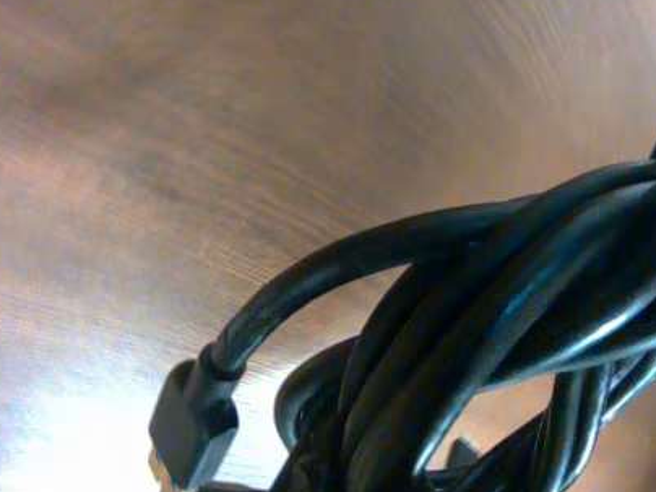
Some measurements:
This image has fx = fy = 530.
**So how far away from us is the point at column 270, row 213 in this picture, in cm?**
26.0

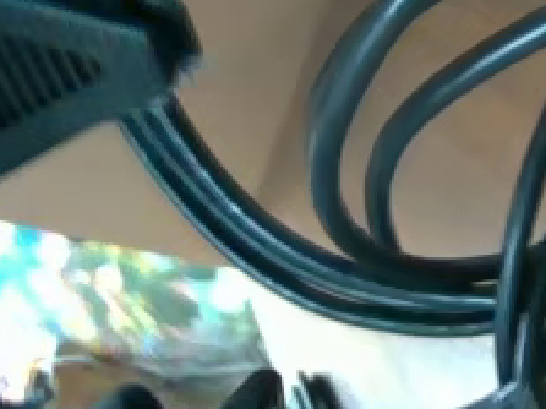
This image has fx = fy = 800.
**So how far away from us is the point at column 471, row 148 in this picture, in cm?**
51.5

